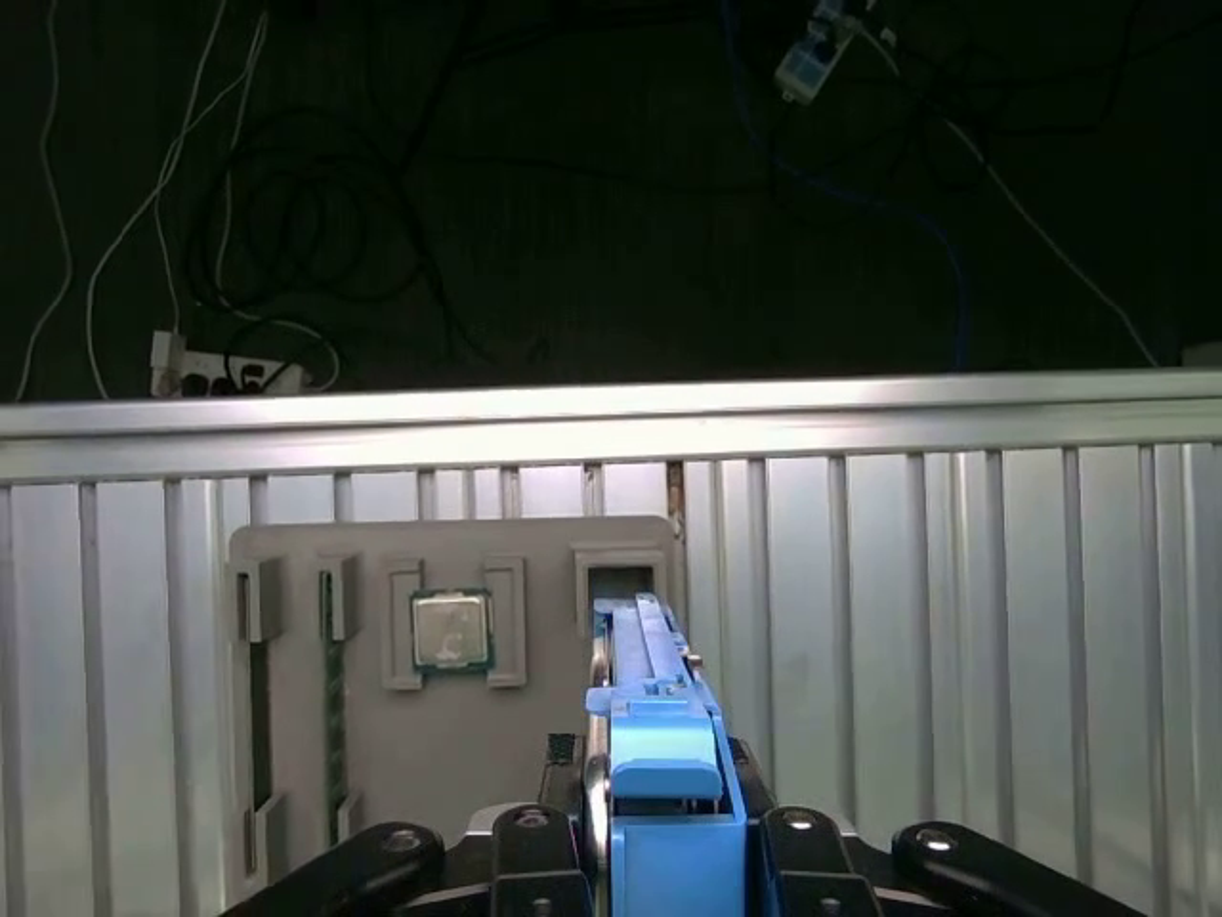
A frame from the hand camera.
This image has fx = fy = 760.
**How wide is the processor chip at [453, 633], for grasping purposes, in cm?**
4 centimeters.

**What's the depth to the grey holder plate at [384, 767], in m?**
0.35 meters.

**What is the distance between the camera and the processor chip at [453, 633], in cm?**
34 centimeters.

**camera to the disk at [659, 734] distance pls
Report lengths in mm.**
128 millimeters.

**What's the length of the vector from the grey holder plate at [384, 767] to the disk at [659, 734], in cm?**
27 centimeters.

